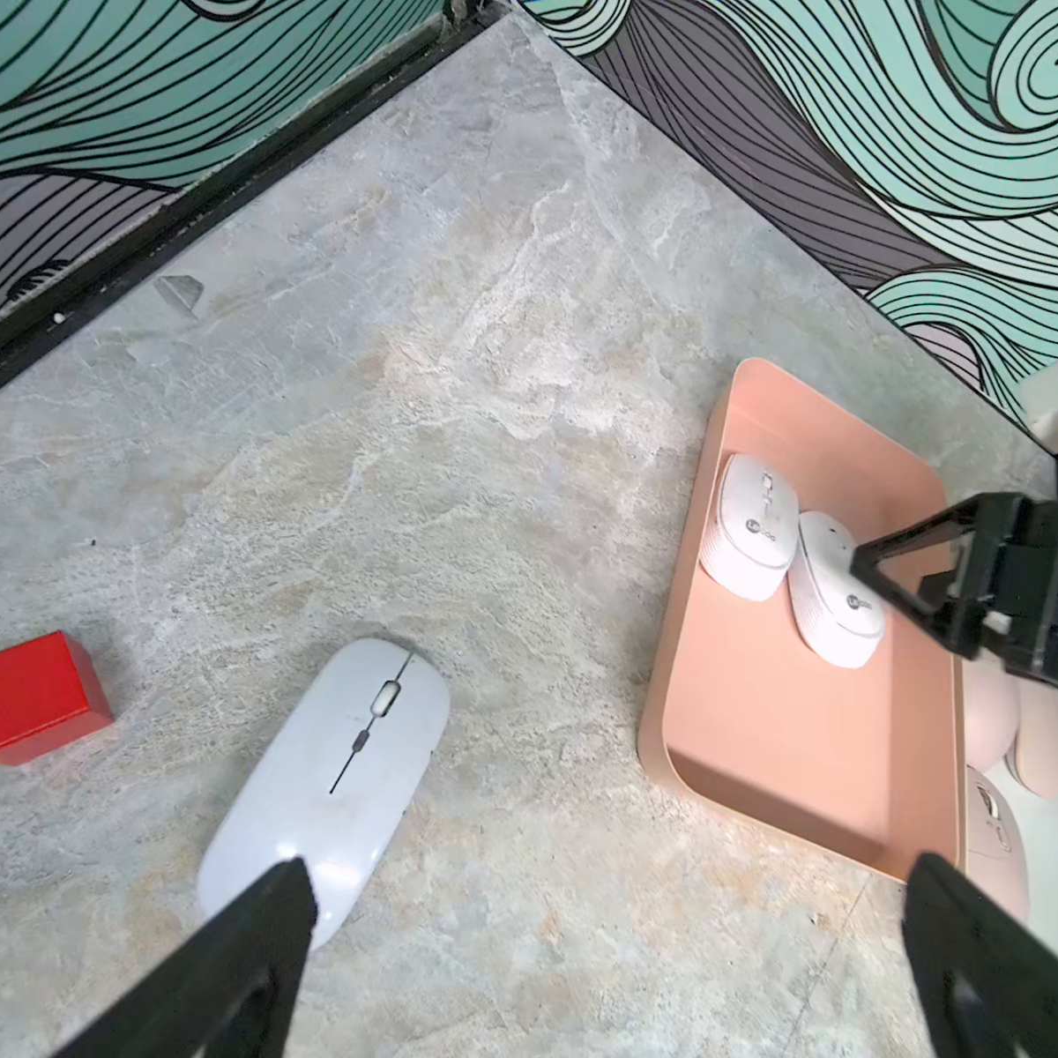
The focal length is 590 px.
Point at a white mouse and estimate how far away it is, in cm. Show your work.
Location: (327, 795)
Edges: (262, 756), (392, 832)
Size in pixels = sqrt((392 - 262)**2 + (832 - 756)**2) = 151 px
Actual size ~ 5.5 cm
Distance from the camera = focal length * actual size / size in pixels = 590 * 5.5 / 151 = 21.5 cm
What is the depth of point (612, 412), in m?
0.38
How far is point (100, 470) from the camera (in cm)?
25.3
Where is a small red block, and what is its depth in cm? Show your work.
Location: (27, 696)
Edges: (10, 647), (48, 751)
Size in pixels = sqrt((48 - 10)**2 + (751 - 647)**2) = 111 px
Actual size ~ 3.5 cm
Distance from the camera = focal length * actual size / size in pixels = 590 * 3.5 / 111 = 18.6 cm
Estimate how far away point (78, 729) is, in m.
0.21
